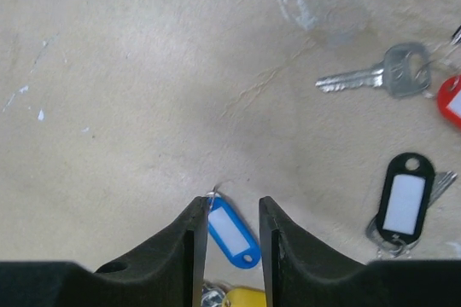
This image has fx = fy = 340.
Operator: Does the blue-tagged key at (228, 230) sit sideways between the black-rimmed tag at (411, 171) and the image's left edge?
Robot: yes
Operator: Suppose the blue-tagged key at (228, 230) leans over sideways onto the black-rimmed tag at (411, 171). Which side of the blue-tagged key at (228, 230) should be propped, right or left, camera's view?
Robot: right
